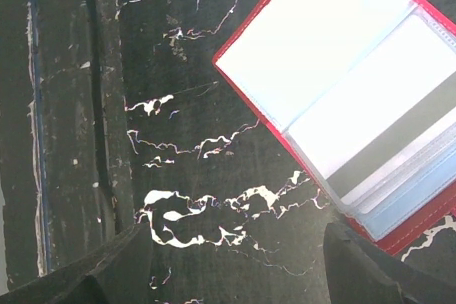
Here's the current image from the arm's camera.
the open card holder at (x=383, y=92) distance from fingertips = 12 cm.
